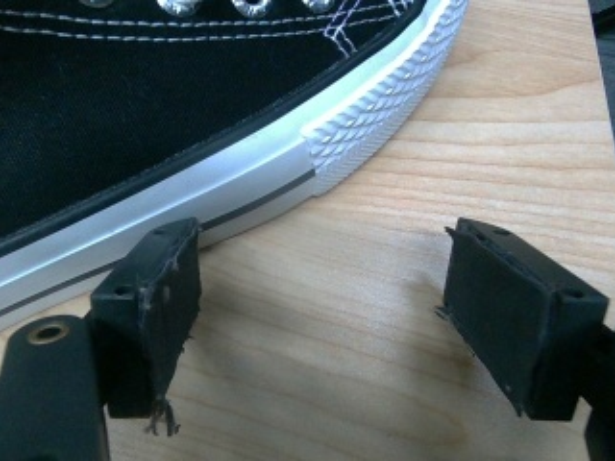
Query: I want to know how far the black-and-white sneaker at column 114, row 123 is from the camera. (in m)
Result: 0.084
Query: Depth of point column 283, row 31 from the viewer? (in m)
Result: 0.095
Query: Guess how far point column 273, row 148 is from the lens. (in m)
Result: 0.100
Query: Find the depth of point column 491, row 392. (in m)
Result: 0.105
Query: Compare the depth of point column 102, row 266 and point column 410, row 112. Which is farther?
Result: point column 410, row 112
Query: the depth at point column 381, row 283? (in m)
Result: 0.116
